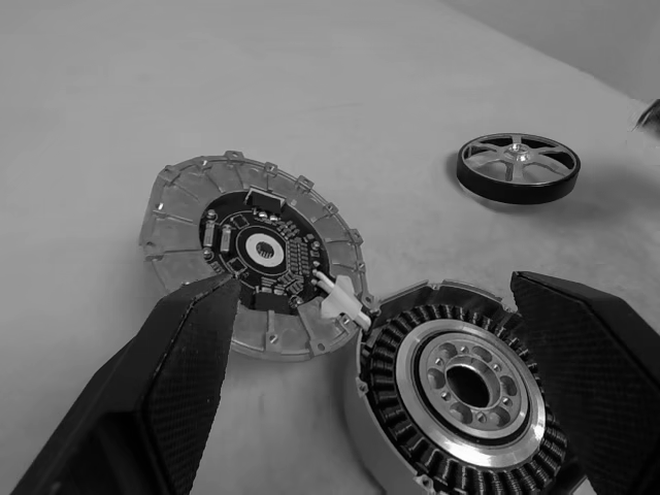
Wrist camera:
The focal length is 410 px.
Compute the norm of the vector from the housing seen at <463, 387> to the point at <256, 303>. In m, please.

0.074 m

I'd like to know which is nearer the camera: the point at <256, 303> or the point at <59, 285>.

The point at <256, 303>

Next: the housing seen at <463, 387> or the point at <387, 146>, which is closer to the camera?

The housing seen at <463, 387>

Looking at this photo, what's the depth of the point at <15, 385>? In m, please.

0.123 m

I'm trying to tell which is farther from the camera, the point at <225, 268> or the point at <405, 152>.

The point at <405, 152>

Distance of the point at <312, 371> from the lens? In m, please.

0.149 m

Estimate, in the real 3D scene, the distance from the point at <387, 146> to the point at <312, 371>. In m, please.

0.185 m

